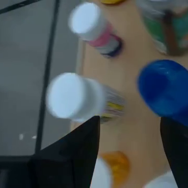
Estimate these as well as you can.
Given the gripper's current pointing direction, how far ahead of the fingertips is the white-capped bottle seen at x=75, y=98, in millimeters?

46 millimeters more.

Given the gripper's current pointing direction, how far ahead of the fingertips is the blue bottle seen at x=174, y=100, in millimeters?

13 millimeters more.

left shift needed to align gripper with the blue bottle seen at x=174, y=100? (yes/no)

no

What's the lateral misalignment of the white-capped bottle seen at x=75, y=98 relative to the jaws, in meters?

0.048 meters to the left, more or less.

